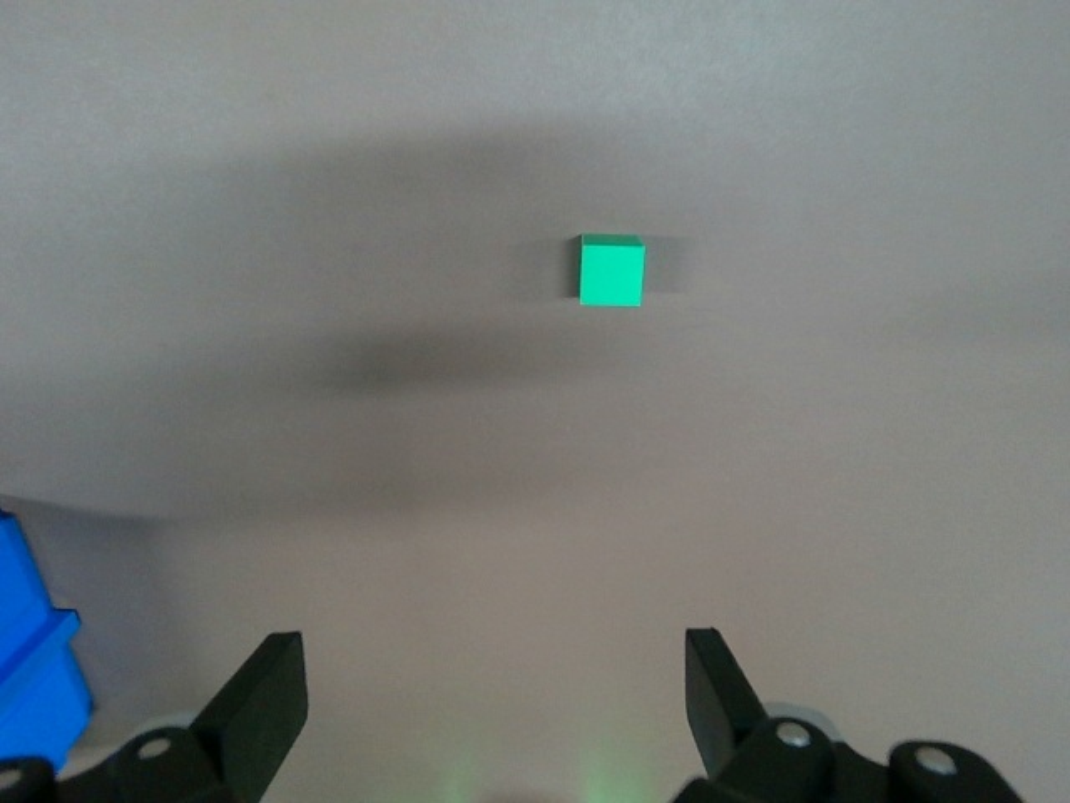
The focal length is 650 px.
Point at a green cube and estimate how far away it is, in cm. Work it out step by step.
Location: (611, 258)
Edge pixels: (611, 306), (613, 235)
Size in the image = √((613 - 611)² + (306 - 235)²) = 71 px
Physical size ≈ 4.1 cm
Distance from the camera = focal length × physical size / size in the image = 650 × 4.1 / 71 = 37.5 cm
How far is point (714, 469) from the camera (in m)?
0.463
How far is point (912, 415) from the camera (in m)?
0.437
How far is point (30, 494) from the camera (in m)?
0.501
